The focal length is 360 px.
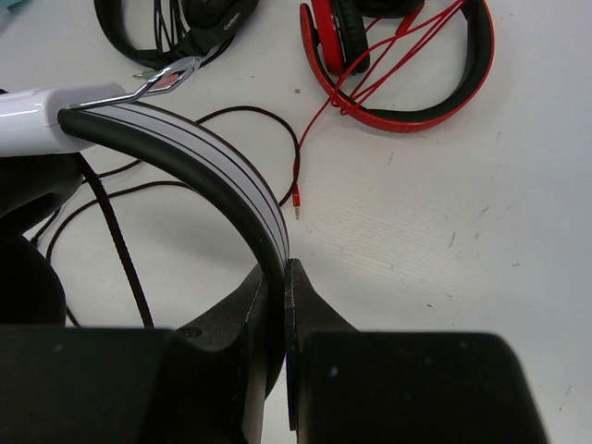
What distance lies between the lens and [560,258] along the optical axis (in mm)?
343

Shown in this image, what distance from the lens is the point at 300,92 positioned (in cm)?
40.1

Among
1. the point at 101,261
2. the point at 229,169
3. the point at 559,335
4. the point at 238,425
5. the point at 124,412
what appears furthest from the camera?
the point at 101,261

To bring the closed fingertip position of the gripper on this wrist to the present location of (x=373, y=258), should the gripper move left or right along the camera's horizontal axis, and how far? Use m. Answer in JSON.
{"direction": "right", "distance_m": 0.085}

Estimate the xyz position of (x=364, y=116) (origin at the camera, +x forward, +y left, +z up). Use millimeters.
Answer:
(346, -66, 107)

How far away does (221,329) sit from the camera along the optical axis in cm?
7.7

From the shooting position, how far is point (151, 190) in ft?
1.365

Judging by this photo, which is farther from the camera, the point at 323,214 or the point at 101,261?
the point at 101,261

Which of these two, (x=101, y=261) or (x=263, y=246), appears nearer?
(x=263, y=246)

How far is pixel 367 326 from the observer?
0.363 meters

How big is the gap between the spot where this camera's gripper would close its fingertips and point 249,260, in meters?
0.245

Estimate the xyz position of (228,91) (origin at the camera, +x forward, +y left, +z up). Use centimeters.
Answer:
(41.4, 7.8, 15.6)

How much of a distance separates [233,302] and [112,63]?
46.1 cm

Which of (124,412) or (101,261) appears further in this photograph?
(101,261)

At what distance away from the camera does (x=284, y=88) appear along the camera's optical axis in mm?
404

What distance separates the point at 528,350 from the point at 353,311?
0.547ft

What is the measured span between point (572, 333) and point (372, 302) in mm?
185

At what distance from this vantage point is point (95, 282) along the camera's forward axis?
0.414 metres

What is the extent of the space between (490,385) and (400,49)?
420 millimetres

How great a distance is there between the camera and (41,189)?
0.118 meters

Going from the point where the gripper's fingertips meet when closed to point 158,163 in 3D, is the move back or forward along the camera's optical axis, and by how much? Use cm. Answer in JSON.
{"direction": "back", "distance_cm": 5.3}

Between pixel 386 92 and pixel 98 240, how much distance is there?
365 mm

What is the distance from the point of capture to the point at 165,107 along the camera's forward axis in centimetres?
42.4

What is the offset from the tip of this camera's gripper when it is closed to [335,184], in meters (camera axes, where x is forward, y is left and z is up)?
(0.235, -0.048, 0.062)

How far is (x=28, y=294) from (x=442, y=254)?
332 millimetres

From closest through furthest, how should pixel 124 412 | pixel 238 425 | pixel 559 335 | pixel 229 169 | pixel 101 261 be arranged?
pixel 124 412 → pixel 238 425 → pixel 229 169 → pixel 559 335 → pixel 101 261

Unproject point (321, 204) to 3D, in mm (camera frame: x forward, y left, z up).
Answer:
(384, -27, 24)
